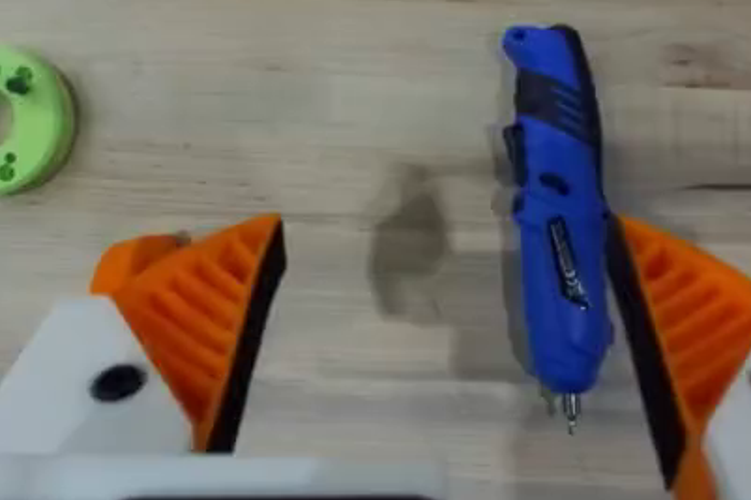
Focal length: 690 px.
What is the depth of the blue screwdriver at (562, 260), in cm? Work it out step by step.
Real size ≈ 23.4 cm
Endpoints: (543, 28), (576, 423)
Apparent size = √((576 − 543)² + (423 − 28)²) = 396 px
Depth = focal length × real size ÷ apparent size = 690 × 23.4 ÷ 396 = 40.8 cm
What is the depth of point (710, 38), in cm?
41.9
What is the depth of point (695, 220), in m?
0.42
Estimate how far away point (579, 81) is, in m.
0.38
